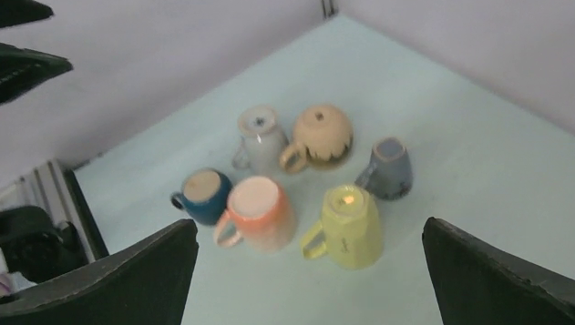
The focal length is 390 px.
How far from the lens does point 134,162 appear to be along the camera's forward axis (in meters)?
0.794

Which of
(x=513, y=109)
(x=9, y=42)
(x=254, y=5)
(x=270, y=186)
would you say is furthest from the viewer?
(x=254, y=5)

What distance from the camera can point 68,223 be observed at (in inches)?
27.64

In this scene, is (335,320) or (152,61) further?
(152,61)

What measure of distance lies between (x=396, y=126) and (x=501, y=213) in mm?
235

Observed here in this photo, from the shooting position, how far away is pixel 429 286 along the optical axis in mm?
500

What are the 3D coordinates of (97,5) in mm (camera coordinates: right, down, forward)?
(-343, -285, 743)

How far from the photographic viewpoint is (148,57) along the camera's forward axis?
0.846 metres

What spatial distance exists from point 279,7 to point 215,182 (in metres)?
0.520

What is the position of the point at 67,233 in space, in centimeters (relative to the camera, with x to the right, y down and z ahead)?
(-37.1, 12.1, 67.9)

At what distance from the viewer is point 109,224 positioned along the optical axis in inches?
27.72

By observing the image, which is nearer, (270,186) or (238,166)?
(270,186)

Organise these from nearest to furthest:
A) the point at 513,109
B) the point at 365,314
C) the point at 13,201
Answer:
1. the point at 365,314
2. the point at 513,109
3. the point at 13,201

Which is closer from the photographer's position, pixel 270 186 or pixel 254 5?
pixel 270 186

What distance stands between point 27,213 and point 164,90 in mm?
424

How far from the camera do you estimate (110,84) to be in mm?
835

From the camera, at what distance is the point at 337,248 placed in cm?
50.8

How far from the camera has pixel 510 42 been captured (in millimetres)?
611

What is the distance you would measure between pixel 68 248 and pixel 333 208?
1.335 feet

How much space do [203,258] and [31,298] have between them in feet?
1.823

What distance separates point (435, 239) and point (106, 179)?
2.498ft

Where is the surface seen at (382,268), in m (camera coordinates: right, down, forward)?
(0.132, 0.147, 0.532)

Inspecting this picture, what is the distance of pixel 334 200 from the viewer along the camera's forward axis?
0.492 metres
